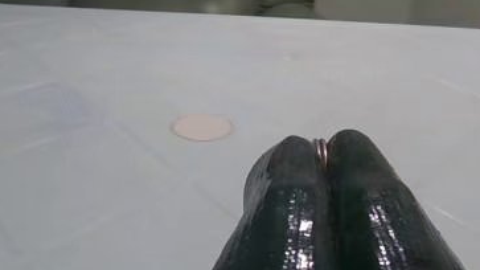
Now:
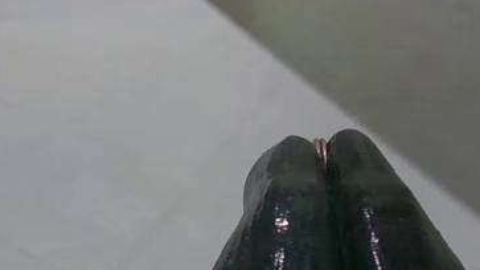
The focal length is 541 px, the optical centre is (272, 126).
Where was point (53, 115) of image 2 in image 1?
hidden
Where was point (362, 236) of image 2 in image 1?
on the gripper
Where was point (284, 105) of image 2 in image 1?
out of view
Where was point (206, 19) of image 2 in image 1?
out of view
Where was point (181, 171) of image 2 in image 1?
out of view
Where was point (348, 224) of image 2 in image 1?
on the gripper
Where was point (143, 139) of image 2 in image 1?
out of view
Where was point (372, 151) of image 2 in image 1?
on the gripper
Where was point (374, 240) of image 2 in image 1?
on the gripper
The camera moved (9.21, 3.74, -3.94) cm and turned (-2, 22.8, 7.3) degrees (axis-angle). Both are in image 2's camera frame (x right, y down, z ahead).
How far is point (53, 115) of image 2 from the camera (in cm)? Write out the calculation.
Same point in image 1: hidden, so can't triangulate
Depth by eye: about 39.8 cm
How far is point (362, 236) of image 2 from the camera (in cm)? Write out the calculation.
Same point in image 1: it moves with the camera, so can't triangulate
Depth by eye: about 6.8 cm
